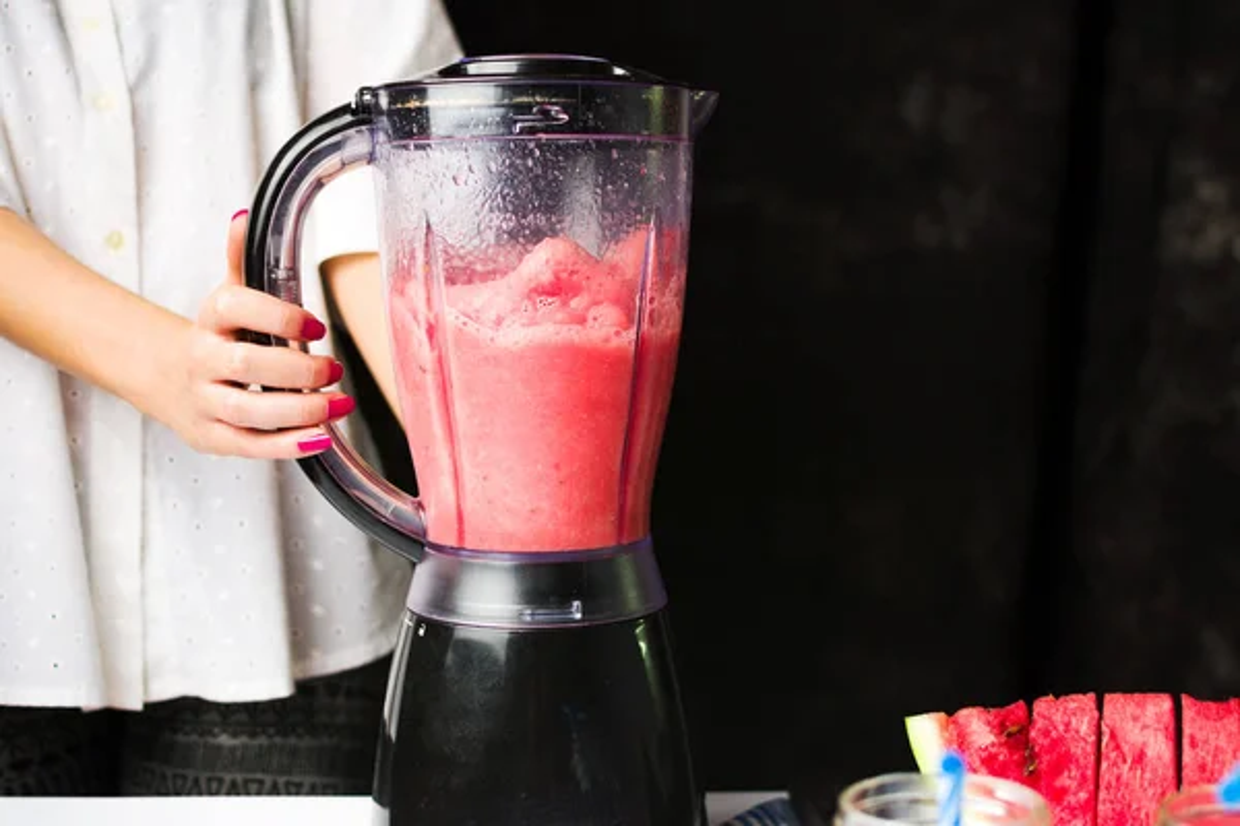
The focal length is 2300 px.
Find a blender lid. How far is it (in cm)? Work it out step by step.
Location: (536, 100)
Edge pixels: (354, 104), (714, 100)
Apparent span = √((714 - 354)² + (104 - 100)²) = 360 px
Real span ≈ 15.4 cm
Depth = focal length · real span / apparent span = 2300 · 15.4 / 360 = 98.4 cm
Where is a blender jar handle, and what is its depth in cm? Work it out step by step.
Location: (286, 283)
Edge pixels: (294, 135), (373, 535)
Apparent span = √((373 - 294)² + (535 - 135)²) = 408 px
Real span ≈ 18.2 cm
Depth = focal length · real span / apparent span = 2300 · 18.2 / 408 = 102.6 cm
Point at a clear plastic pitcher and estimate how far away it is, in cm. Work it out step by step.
Location: (511, 292)
Edge pixels: (507, 60), (515, 548)
Apparent span = √((515 - 507)² + (548 - 60)²) = 488 px
Real span ≈ 21.4 cm
Depth = focal length · real span / apparent span = 2300 · 21.4 / 488 = 100.9 cm
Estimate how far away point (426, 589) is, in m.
1.013
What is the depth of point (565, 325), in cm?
99.7
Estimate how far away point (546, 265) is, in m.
0.993
